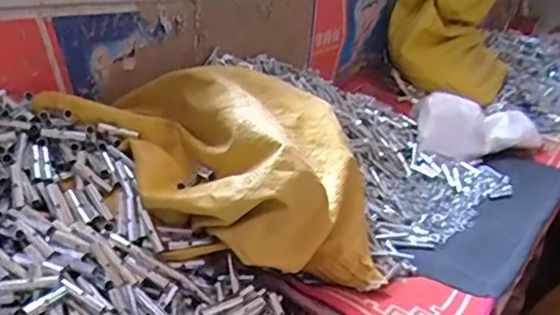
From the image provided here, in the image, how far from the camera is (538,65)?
63.09 inches

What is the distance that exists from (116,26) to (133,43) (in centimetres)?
4.1

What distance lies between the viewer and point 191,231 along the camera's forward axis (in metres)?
0.530

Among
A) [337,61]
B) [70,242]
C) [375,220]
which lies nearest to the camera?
[70,242]

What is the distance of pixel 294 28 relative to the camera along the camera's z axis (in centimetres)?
106.9

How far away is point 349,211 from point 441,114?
477 mm

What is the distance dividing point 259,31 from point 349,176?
1.494 feet

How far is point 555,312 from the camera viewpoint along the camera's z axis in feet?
3.641

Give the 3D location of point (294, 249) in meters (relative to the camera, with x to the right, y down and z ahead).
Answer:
(0.013, 0.084, 0.502)

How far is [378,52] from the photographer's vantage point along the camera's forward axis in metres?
1.468

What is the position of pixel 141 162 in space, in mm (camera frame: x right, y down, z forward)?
(-138, 5, 542)

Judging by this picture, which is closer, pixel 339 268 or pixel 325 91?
pixel 339 268

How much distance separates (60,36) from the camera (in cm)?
64.6

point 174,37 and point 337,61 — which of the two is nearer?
point 174,37

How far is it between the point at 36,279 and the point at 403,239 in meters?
0.442

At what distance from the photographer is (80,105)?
60.2 cm

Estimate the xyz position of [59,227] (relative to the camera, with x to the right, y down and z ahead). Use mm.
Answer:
(-199, 63, 491)

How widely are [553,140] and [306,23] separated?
54.7cm

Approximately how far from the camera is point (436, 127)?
0.980 m

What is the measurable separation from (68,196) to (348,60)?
0.940m

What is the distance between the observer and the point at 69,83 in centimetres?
67.2

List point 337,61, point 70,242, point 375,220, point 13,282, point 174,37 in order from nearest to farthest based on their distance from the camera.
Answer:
point 13,282, point 70,242, point 375,220, point 174,37, point 337,61

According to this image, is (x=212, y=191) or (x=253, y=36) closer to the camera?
(x=212, y=191)
